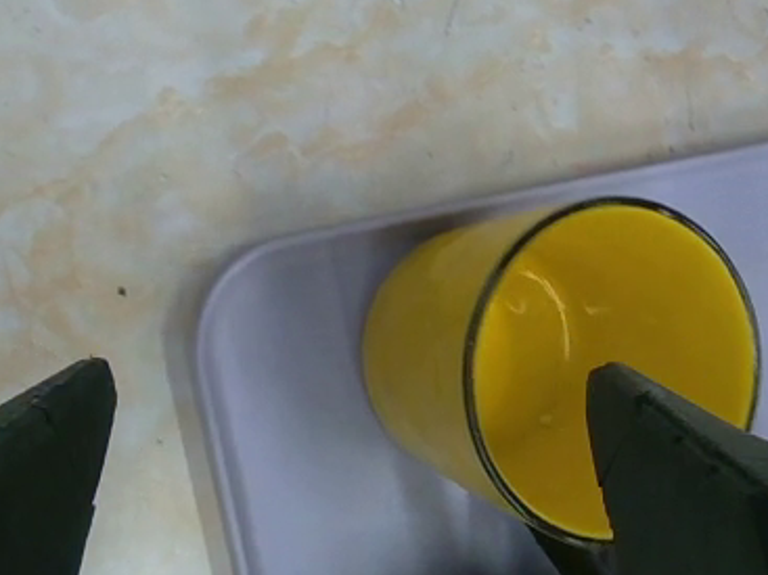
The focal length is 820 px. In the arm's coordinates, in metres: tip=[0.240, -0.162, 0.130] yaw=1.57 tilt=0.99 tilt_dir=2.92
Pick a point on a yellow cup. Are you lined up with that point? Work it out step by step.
Yellow cup: pixel (528, 314)
Where the gripper would land if lowered vertically: (244, 370)
Gap right in the image ≈ 0.097 m
Gap up in the image ≈ 0.018 m
Image right, in the arm's axes = (cos(yaw), sin(yaw)) = (cos(1.57), sin(1.57)) = (0.001, 1.000)
Image up, in the arm's axes = (-sin(yaw), cos(yaw)) = (-1.000, 0.001)
Move = gap right · image right + gap up · image up = 0.097 · (0.001, 1.000) + 0.018 · (-1.000, 0.001) = (-0.018, 0.097) m
Goal = tip + move = (0.240, -0.162) + (-0.018, 0.097) = (0.222, -0.065) m
Distance to move = √((-0.018)² + 0.097²) = 0.099 m
Lined up (within 0.02 m)? 0.099 ≥ 0.02, so no
